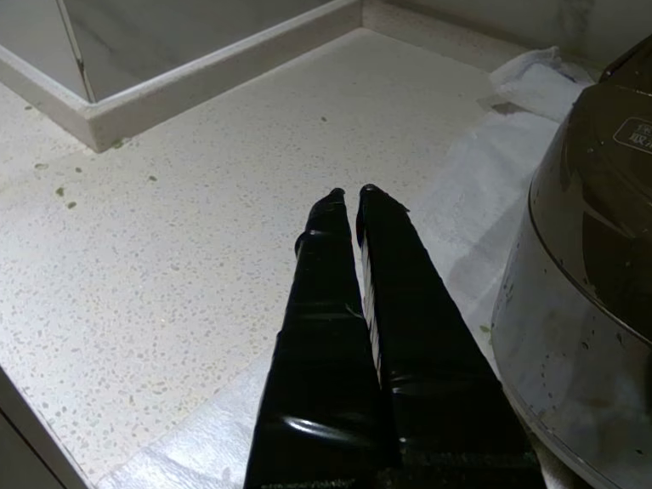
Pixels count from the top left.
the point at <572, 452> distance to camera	26.6 cm
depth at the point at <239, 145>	55.7 cm
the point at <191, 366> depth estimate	37.3 cm
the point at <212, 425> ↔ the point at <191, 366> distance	4.9 cm
